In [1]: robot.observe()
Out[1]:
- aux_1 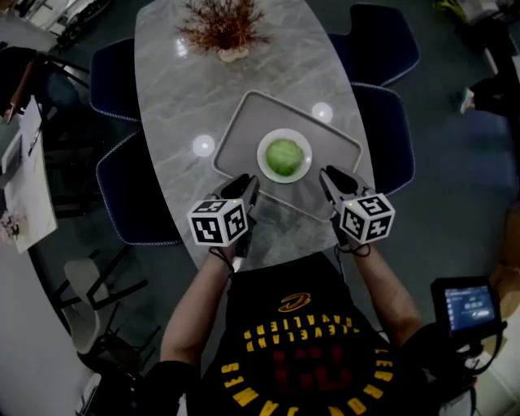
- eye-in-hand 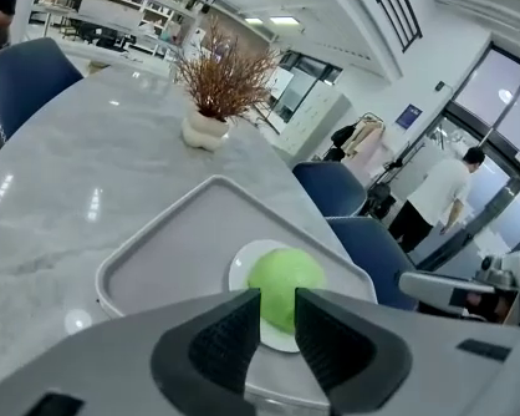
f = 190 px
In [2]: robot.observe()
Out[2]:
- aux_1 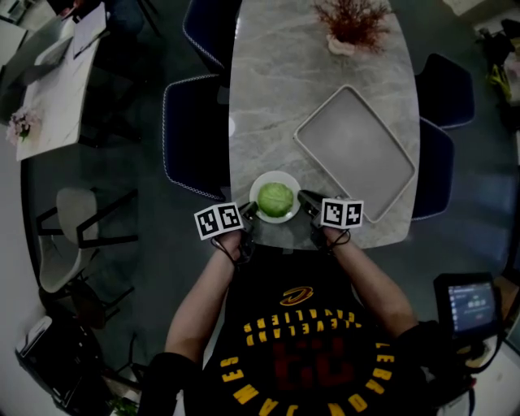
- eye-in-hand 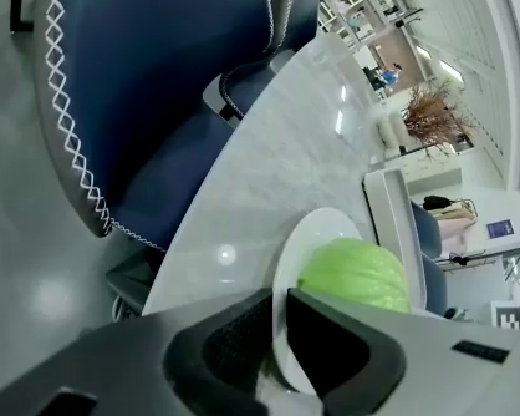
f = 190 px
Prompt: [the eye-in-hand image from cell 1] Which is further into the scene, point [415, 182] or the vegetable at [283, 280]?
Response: Point [415, 182]

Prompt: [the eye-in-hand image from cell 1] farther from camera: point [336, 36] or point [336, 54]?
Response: Point [336, 54]

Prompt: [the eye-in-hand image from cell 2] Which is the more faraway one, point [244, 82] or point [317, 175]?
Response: Point [244, 82]

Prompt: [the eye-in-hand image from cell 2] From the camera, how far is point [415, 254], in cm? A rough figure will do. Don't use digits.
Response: Forty centimetres

